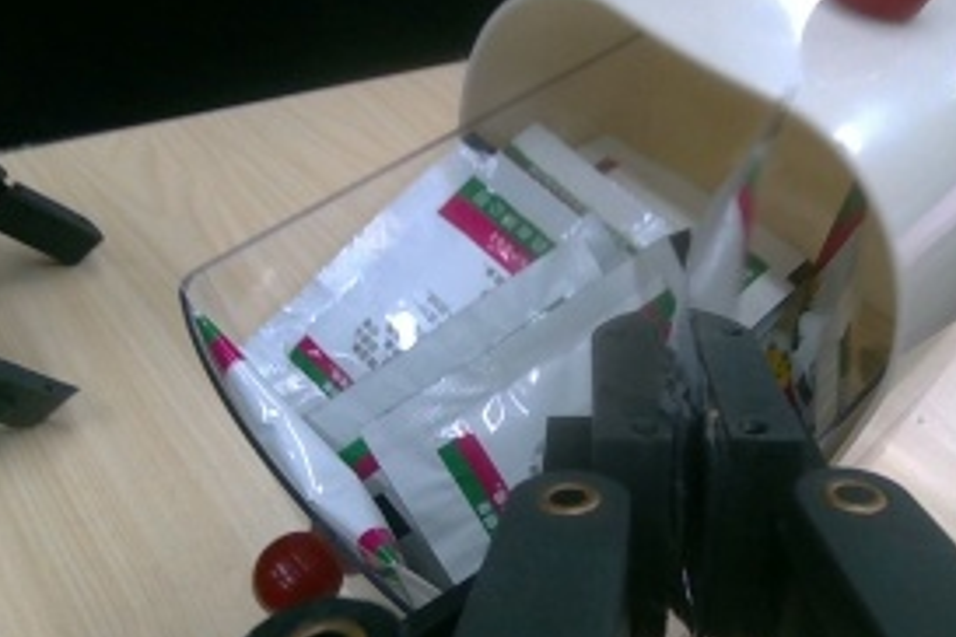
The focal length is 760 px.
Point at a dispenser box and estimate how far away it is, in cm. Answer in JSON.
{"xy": [639, 68], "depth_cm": 23.4}
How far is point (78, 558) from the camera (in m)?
0.26
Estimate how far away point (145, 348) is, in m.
0.33
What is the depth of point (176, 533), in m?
0.27
